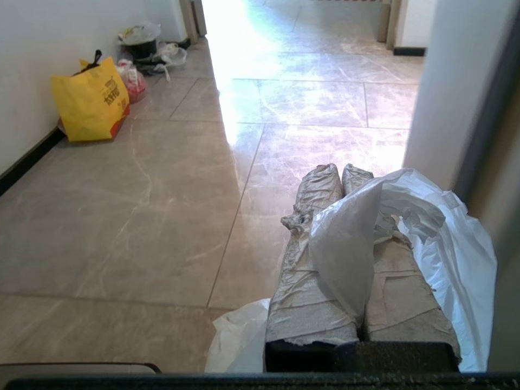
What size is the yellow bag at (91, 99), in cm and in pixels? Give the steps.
Real size: about 24.0 cm
Edges: (82, 71), (105, 139)
Size in pixels = sqrt((105 - 82)^2 + (139 - 71)^2) = 72 px
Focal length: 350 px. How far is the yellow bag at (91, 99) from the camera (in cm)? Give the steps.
Depth = focal length * real size / size in pixels = 350 * 24.0 / 72 = 116.7 cm
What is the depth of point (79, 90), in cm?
119.5
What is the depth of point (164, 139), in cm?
135.0
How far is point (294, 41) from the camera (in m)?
2.143
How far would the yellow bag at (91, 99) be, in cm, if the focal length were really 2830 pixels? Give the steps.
Depth = focal length * real size / size in pixels = 2830 * 24.0 / 72 = 943.3 cm
